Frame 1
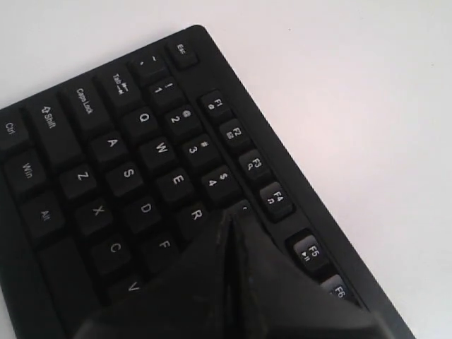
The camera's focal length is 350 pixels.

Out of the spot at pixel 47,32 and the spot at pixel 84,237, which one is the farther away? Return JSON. {"result": "spot at pixel 47,32"}
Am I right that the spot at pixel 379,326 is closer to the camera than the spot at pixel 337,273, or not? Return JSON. {"result": true}
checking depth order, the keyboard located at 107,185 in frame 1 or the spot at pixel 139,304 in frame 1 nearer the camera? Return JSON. {"result": "spot at pixel 139,304 in frame 1"}
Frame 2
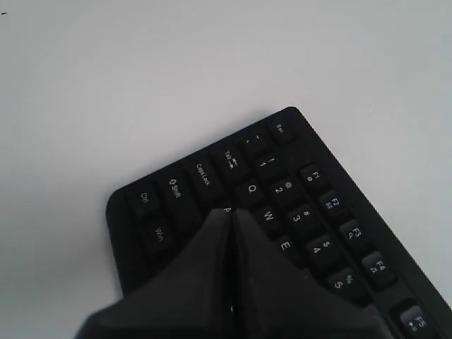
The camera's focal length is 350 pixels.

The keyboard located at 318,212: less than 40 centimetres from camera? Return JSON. {"result": true}
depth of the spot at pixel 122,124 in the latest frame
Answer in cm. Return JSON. {"result_cm": 25.7}
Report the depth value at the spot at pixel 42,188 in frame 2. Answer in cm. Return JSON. {"result_cm": 23.6}
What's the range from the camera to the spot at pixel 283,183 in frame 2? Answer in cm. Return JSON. {"result_cm": 20.5}
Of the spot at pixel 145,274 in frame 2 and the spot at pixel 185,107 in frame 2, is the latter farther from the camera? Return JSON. {"result": true}
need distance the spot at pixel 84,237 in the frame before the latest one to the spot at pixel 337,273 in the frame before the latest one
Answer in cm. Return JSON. {"result_cm": 11.2}
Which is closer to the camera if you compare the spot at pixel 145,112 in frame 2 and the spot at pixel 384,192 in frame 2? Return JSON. {"result": "spot at pixel 384,192 in frame 2"}
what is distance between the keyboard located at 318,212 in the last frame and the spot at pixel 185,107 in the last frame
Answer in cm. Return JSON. {"result_cm": 12.5}
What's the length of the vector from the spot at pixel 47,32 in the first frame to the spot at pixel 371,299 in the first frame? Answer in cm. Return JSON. {"result_cm": 22.7}
